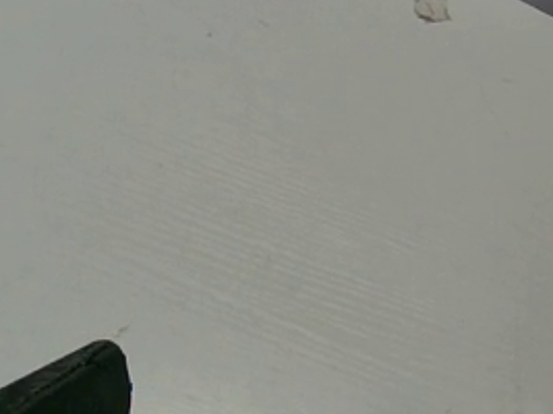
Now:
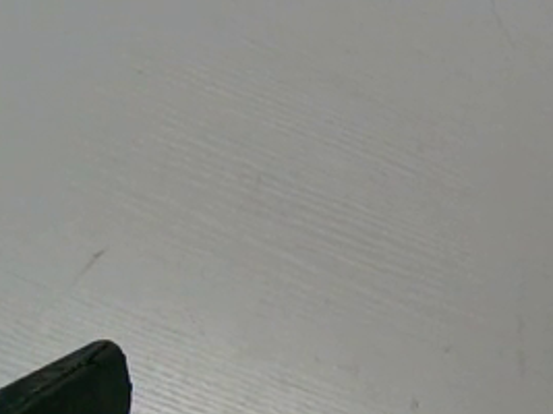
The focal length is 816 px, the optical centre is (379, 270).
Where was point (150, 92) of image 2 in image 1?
[170, 182]
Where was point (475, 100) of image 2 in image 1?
[468, 181]
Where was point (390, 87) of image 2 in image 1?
[389, 172]
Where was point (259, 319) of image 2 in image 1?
[271, 386]
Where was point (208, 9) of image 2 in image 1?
[222, 107]
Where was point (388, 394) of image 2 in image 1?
out of view
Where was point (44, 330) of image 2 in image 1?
hidden
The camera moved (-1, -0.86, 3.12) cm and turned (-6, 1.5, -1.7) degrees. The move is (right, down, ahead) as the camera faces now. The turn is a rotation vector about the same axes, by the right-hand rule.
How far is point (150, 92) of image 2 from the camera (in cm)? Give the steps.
Same point in image 1: (170, 182)
Lens distortion: small
With the camera's turn undone = (170, 182) rotated by (6, -1.5, 1.7) degrees = (147, 87)
Disparity in y = 87 - 92 = -5 px, too small to triangulate
Estimated depth ≈ 37.3 cm
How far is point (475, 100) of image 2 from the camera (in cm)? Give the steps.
Same point in image 1: (468, 181)
Lens distortion: small
With the camera's turn undone = (468, 181) rotated by (6, -1.5, 1.7) degrees = (452, 96)
Disparity in x = 452 - 475 = -23 px
Pixels from centre = 452 - 379 = 73 px
Depth = (focal length * move right - pixels from centre * move ahead) / disparity = (816 * (-1) - 73 * 3.12) / (-23) = (-816 - 227.76) / (-23) = -1043.76 / (-23) = 45.4 cm
